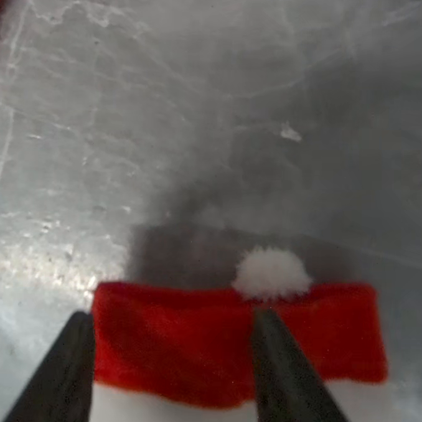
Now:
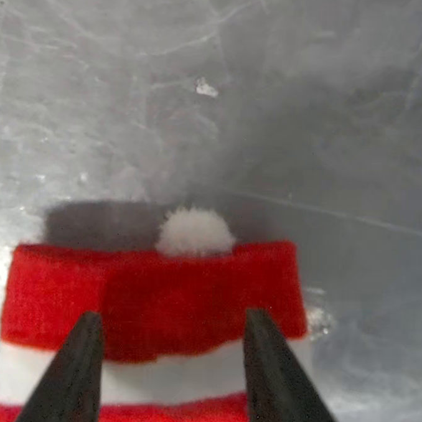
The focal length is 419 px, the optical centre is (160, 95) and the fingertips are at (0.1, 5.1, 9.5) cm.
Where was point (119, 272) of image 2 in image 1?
[197, 310]
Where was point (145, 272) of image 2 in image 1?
[223, 311]
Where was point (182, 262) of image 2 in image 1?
[259, 302]
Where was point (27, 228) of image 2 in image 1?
[112, 256]
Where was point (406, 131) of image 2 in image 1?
out of view
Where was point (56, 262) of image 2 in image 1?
[138, 298]
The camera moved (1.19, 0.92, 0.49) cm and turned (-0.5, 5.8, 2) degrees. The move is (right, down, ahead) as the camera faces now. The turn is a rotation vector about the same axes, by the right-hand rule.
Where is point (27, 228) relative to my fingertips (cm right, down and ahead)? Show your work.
In image 1: (112, 256)
Lens distortion: small
With the camera's turn undone = (112, 256) rotated by (0.5, -5.8, -2) degrees = (74, 257)
Disparity in x = 74 − 27 = 47 px
Pixels from centre = 74 − 160 = -86 px
Depth = (focal length × move right − pixels from centre × move ahead) / disparity = (419 × 1.19 − (-86) × 0.49) / 47 = (498.61 − (-42.14)) / 47 = 540.75 / 47 = 11.5 cm
Right of the camera ≈ -3.7 cm
Down from the camera ≈ 3.4 cm
From the fingertips = (right, down, depth) − fingertips = (-3.7, 3.4, 11.5) − (0.1, 5.1, 9.5) = (-3.8, -1.7, 2.0) cm
Between the fingers? no
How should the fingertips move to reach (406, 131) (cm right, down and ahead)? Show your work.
In image 1: out of view, so can't triangulate
Depth ≈ 11.3 cm
Right of the camera = (x − centre x) × depth / focal length = (406 − 160) × 11.3 / 419 = 6.6 cm
Down from the camera = (y − centre y) × depth / focal length = (131 − 95) × 11.3 / 419 = 1.0 cm
From the fingertips = (right, down, depth) − fingertips = (6.6, 1.0, 11.3) − (0.1, 5.1, 9.5) = (6.5, -4.1, 1.8) cm
Between the fingers? no
